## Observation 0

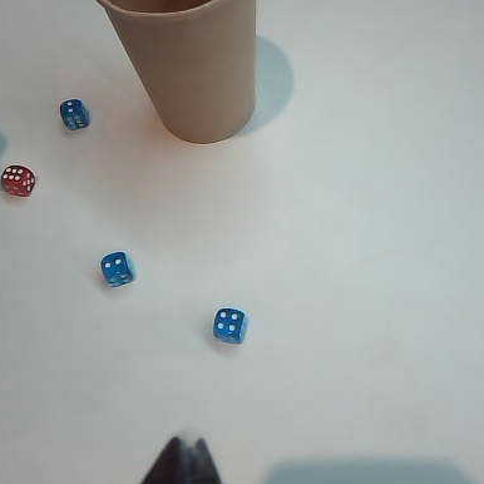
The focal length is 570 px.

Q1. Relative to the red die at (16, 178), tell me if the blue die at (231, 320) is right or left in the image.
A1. Right.

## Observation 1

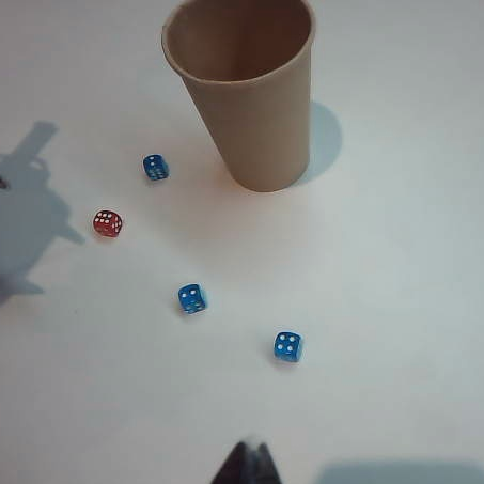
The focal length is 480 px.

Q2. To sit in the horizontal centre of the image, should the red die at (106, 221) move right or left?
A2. Right.

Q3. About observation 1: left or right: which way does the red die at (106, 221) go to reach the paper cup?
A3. Right.

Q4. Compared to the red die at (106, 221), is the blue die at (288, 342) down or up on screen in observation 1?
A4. Down.

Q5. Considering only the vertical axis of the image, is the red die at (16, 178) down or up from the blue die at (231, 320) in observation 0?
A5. Up.

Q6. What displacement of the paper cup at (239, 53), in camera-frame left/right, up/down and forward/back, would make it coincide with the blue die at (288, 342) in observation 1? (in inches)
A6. Right 1.1 in, down 6.2 in, back 1.5 in.

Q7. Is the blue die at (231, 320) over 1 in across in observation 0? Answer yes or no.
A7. No.

